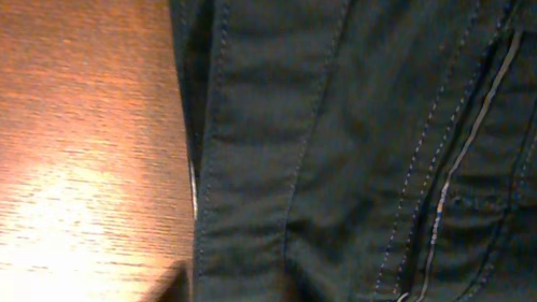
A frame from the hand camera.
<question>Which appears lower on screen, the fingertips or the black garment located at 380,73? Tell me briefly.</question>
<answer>The fingertips are lower in the image.</answer>
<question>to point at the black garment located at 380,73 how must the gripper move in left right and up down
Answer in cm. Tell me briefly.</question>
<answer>5.8cm right and 3.9cm up to line up with the black garment located at 380,73.</answer>
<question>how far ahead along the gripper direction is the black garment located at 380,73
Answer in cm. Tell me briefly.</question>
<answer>Approx. 7.1cm.</answer>
